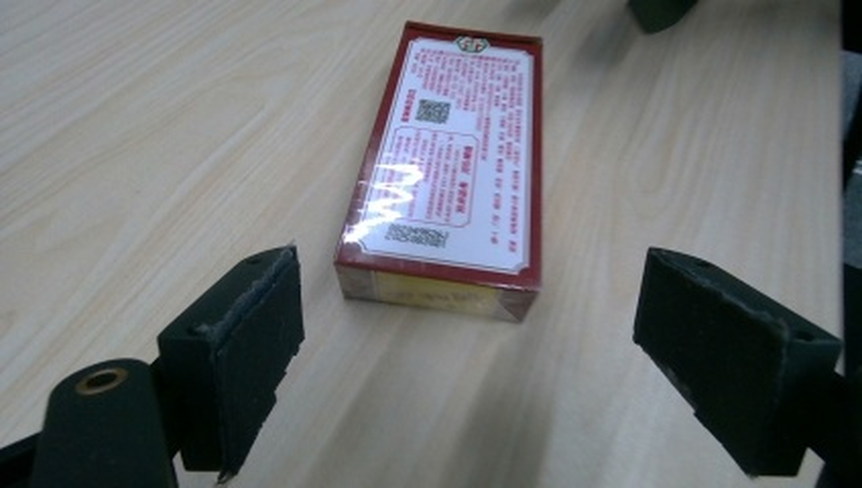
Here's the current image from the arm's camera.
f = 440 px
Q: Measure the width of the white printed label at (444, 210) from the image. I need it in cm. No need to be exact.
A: 5 cm
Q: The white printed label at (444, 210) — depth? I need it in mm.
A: 135 mm
